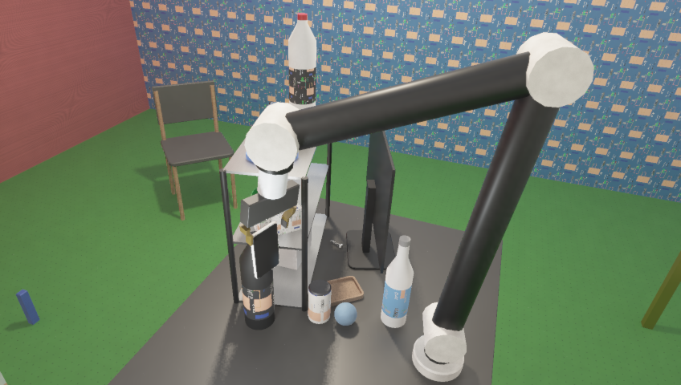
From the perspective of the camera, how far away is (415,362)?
1197mm

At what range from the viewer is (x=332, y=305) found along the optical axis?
138.2cm

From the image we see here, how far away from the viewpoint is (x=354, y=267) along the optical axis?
1.53 m

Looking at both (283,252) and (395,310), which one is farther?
(283,252)

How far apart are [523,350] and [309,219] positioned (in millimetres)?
1594

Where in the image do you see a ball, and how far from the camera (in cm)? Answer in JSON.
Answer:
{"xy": [345, 314], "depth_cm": 128.2}

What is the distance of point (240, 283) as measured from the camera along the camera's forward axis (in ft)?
4.76

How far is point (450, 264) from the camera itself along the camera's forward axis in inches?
62.20

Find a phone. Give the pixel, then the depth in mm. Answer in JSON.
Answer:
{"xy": [265, 249], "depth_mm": 1083}

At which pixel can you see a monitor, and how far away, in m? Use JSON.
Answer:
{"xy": [375, 211], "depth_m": 1.470}

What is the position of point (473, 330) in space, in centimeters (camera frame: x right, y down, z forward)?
(39.4, 41.1, 132.4)

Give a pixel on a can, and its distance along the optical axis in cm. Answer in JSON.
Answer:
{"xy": [319, 301], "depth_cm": 126.8}

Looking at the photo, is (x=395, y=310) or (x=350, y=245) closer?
(x=395, y=310)

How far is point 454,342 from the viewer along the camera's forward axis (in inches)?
43.47

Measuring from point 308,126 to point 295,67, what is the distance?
0.60 metres

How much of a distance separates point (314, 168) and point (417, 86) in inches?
34.14

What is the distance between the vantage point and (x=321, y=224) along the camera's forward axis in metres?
1.74

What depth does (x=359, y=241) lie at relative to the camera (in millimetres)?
1655

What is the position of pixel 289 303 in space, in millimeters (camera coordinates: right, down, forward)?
(-157, 342, 1375)

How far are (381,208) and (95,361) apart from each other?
1.73 metres
